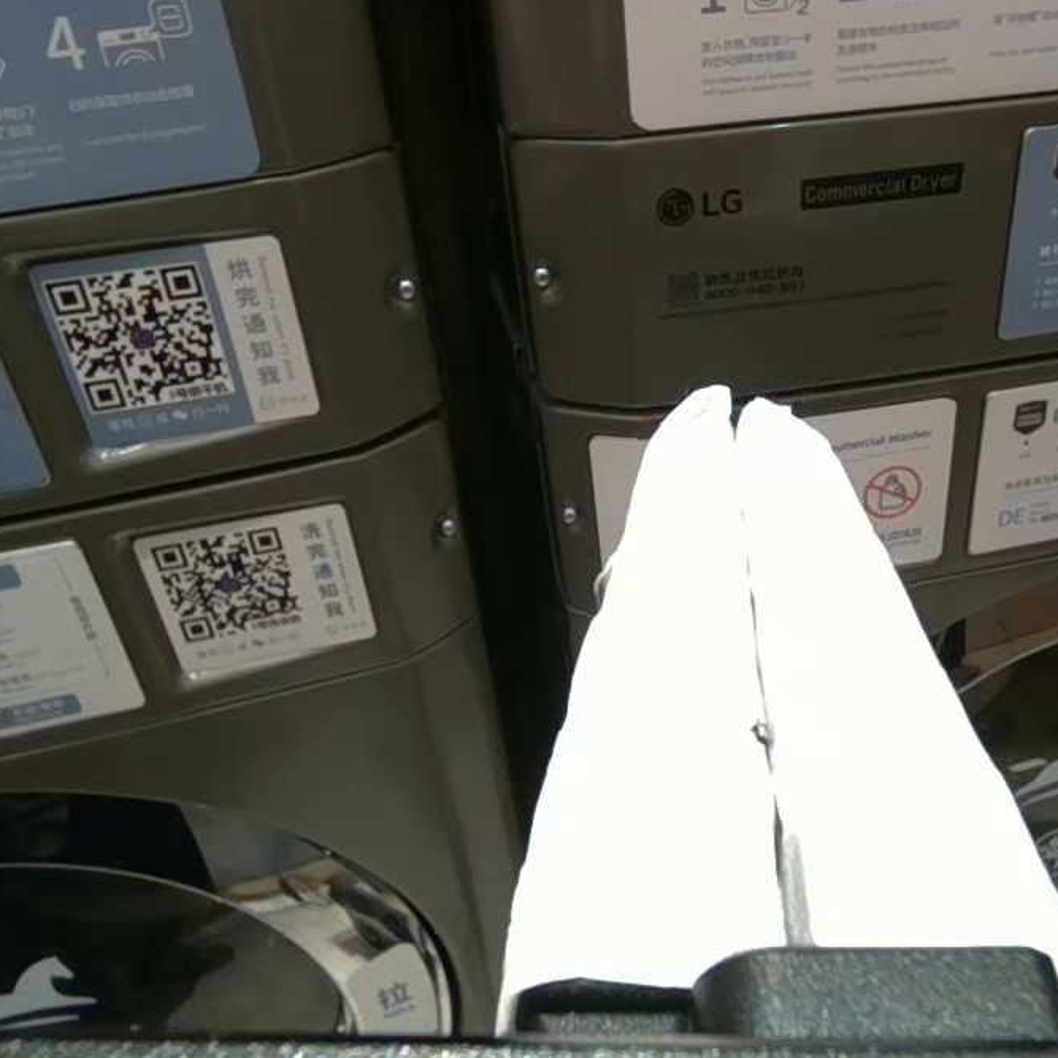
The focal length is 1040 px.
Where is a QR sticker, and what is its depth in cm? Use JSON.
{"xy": [134, 318], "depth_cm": 43.5}
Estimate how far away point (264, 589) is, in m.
0.520
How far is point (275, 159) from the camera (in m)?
0.421
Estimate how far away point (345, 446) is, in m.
0.491
